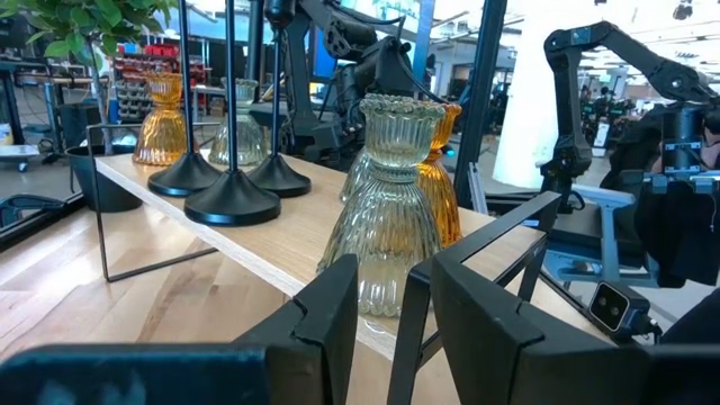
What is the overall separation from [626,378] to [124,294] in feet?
1.875

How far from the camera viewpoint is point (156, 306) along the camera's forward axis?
1.522 ft

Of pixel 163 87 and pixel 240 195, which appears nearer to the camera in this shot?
pixel 240 195

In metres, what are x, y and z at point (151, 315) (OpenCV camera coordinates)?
(-0.262, 0.136, 0.447)

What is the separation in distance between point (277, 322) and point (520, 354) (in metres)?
0.042

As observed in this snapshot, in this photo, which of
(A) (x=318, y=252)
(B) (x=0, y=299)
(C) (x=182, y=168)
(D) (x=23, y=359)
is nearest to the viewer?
(D) (x=23, y=359)

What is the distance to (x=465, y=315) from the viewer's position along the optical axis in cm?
8.0

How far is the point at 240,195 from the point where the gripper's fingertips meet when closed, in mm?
183

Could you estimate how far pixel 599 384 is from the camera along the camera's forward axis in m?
0.042

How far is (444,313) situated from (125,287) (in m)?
0.540

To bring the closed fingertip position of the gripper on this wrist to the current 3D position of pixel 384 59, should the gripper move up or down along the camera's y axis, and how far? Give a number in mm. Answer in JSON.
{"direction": "up", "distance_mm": 218}

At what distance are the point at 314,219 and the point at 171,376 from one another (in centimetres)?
23.2

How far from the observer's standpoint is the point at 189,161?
1.079 ft

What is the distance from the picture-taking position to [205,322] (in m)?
0.443

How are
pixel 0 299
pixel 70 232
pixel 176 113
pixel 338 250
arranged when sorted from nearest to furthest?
pixel 338 250 → pixel 176 113 → pixel 0 299 → pixel 70 232

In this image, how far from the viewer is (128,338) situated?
1.332ft

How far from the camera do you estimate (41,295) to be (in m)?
0.468

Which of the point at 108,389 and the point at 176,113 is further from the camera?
the point at 176,113

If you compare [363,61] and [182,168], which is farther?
[363,61]

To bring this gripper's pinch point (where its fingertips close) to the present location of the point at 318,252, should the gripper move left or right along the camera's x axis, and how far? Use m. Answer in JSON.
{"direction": "left", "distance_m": 0.036}

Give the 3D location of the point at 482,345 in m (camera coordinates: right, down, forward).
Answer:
(0.024, 0.028, 0.072)

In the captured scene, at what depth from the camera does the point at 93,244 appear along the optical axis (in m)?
0.594

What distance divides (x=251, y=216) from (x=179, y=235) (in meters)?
0.470

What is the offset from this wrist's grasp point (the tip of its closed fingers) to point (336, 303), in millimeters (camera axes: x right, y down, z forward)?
(-15, 1, -36)

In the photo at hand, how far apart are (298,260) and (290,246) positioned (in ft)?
0.059

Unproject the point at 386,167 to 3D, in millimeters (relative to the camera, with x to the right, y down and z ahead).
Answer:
(10, -17, 161)

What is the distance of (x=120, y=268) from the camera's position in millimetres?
539
